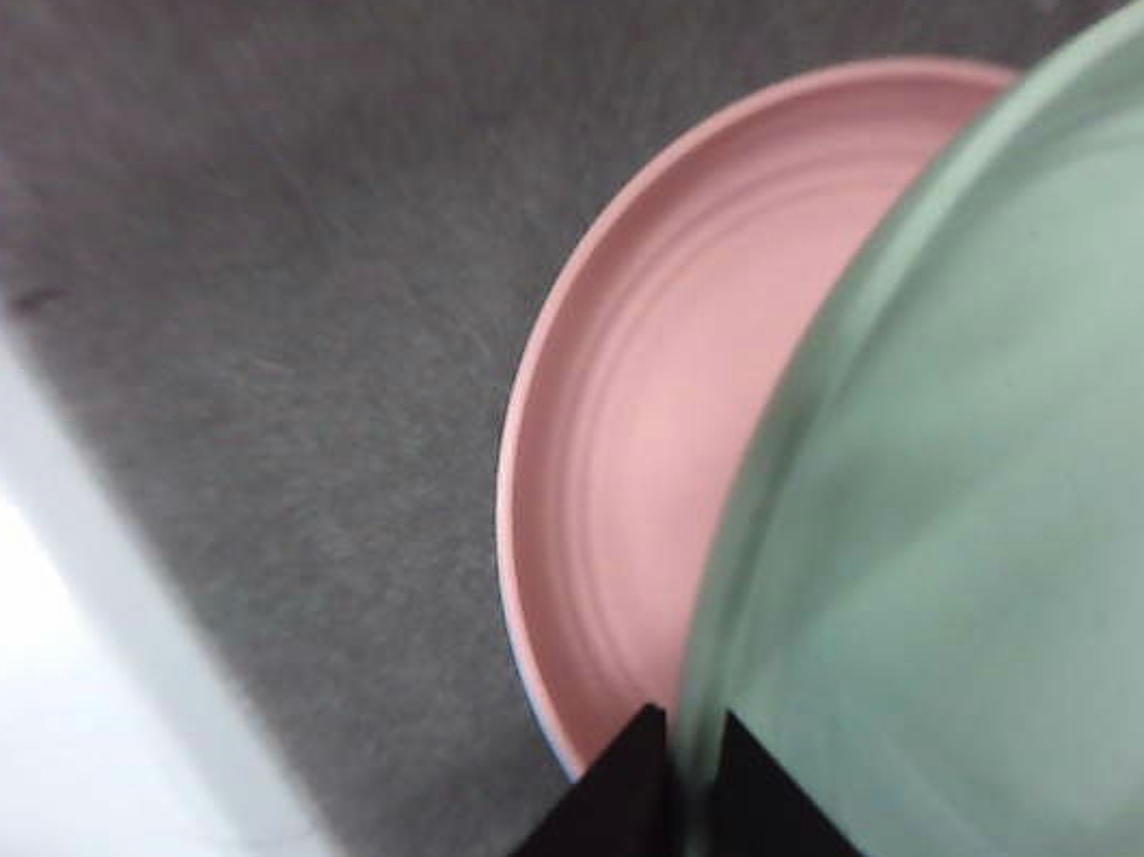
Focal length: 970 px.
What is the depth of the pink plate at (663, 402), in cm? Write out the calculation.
Real size ≈ 14.8 cm
Opposite edges: (520, 671), (845, 64)
Size in pixels = sqrt((845 - 520)^2 + (671 - 64)^2) = 689 px
Depth = focal length * real size / size in pixels = 970 * 14.8 / 689 = 20.8 cm
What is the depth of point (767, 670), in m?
0.131
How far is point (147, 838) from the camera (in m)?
0.214
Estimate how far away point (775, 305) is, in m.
0.237
